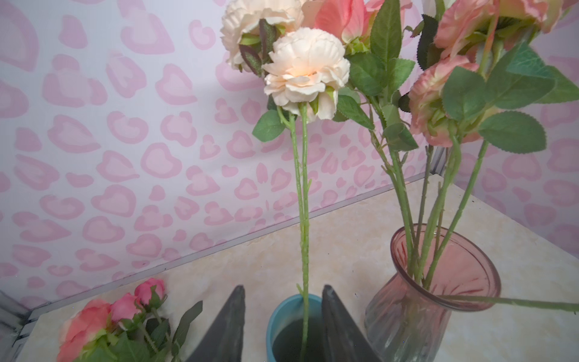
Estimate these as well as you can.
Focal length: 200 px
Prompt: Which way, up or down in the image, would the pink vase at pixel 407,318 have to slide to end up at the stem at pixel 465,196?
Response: Up

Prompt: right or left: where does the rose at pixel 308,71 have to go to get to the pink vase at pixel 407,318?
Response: Right

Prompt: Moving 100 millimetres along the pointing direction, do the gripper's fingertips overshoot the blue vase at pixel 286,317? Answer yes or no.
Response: Yes

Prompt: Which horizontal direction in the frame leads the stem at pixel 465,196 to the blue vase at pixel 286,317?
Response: Left

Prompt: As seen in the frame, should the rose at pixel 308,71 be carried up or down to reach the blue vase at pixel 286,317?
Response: Down

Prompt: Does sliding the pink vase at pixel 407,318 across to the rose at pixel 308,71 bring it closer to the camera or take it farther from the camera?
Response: Closer

